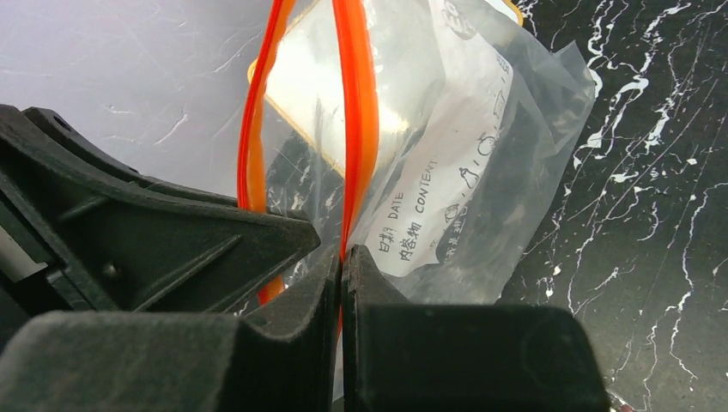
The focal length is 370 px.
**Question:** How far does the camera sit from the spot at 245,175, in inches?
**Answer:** about 6.2 inches

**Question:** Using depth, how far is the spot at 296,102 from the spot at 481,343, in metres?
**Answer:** about 0.449 metres

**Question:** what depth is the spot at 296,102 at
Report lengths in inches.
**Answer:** about 17.7 inches

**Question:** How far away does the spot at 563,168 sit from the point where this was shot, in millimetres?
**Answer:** about 381 millimetres

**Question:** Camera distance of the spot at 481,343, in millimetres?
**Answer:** about 32 millimetres

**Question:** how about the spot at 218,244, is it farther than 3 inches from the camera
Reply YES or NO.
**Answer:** YES

